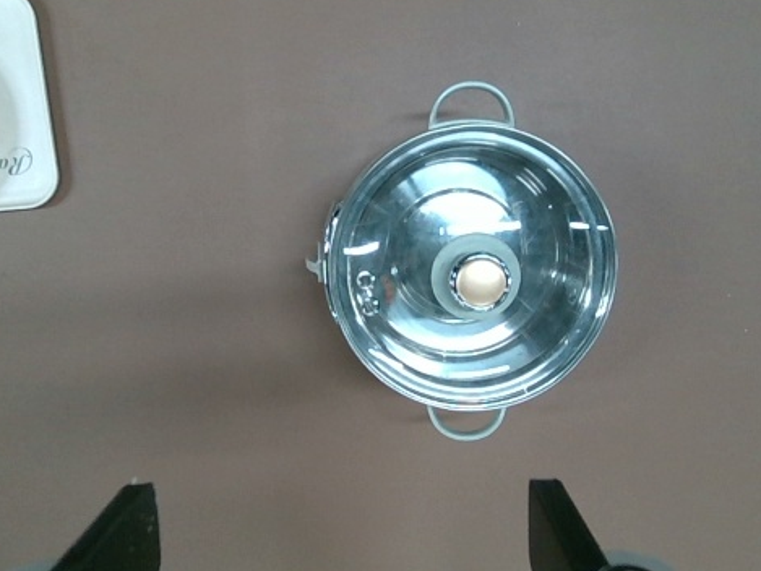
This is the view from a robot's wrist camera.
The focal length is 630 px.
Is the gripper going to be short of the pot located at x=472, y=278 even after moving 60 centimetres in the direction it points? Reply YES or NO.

NO

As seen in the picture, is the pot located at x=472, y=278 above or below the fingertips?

above

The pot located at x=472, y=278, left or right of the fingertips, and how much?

3.2 inches to the right

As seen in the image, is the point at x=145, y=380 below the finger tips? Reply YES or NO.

NO

